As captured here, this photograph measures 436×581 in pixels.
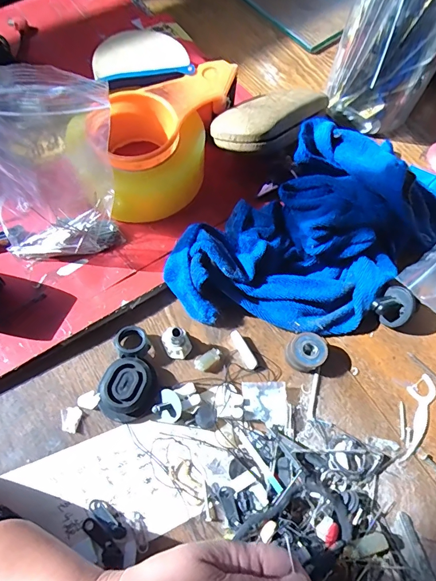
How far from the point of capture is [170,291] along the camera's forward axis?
1.112 feet

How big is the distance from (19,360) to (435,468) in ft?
1.105

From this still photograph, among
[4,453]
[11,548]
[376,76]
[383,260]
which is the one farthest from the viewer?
[376,76]

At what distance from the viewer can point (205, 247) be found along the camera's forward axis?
0.303m

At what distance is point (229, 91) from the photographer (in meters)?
0.367

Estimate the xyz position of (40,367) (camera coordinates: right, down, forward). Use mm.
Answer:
(-145, 63, 299)

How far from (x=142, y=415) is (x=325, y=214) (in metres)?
0.217

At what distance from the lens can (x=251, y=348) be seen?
0.327 meters

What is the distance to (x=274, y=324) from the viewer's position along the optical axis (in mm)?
328

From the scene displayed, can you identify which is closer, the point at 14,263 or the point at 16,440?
the point at 16,440

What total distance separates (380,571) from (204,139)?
364 mm

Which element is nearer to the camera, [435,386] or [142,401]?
[142,401]

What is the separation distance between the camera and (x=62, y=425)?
0.927 feet

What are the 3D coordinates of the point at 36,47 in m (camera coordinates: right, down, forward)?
(-0.216, -0.289, 0.457)

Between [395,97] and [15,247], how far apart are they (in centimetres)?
40.5

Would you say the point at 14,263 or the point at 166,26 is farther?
the point at 166,26

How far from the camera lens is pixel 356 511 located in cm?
26.7

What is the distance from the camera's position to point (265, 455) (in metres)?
0.286

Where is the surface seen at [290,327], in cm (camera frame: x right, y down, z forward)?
(6.1, 3.2, 32.9)

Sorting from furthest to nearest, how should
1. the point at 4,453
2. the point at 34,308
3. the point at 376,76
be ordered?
the point at 376,76 > the point at 34,308 > the point at 4,453

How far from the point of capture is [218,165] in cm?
36.4

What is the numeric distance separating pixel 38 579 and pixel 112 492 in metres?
0.092

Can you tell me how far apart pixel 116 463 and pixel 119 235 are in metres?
0.192
